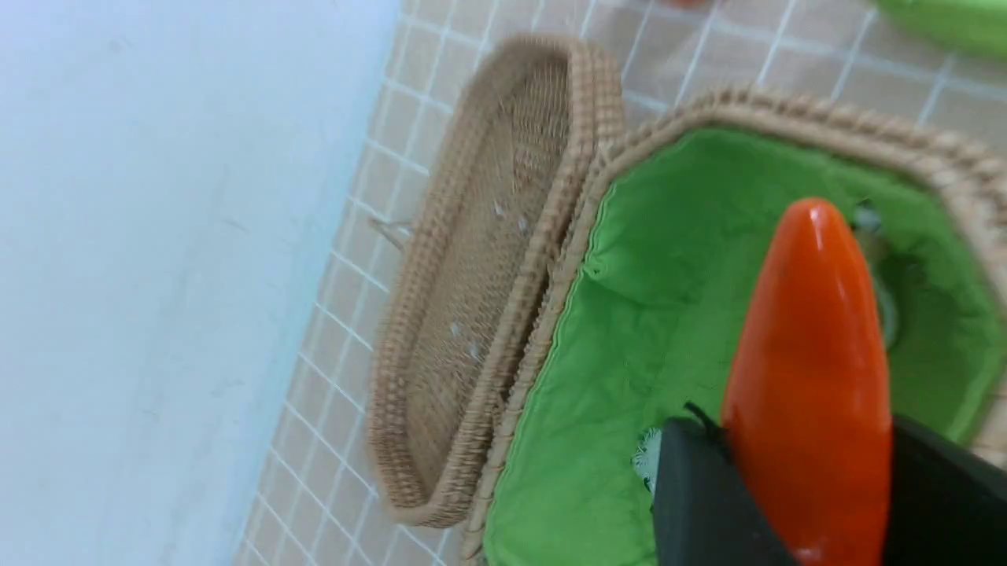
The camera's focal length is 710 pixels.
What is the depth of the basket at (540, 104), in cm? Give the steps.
Real size ≈ 25.7 cm
Edges: (384, 501), (571, 39)
Apparent size = √((571 − 384)² + (501 − 39)²) = 498 px
Distance = focal length × real size / apparent size = 710 × 25.7 / 498 = 36.6 cm
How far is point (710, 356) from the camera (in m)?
0.308
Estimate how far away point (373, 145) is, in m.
0.561
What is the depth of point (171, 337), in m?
0.522
